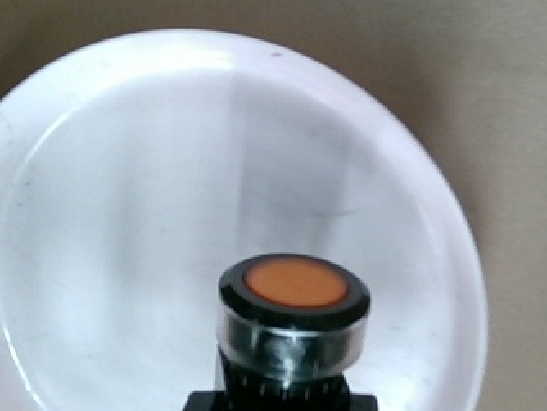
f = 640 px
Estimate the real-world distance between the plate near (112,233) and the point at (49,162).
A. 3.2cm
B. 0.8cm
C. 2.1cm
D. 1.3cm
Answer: A
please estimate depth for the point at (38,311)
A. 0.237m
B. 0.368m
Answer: A
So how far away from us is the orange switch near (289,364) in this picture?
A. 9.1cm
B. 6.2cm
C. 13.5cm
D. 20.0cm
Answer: C
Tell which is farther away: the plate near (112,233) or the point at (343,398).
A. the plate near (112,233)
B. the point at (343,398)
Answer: A
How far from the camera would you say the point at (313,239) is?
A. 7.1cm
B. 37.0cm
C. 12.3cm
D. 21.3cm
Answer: D
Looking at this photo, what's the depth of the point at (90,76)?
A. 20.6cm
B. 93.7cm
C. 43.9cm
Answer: A
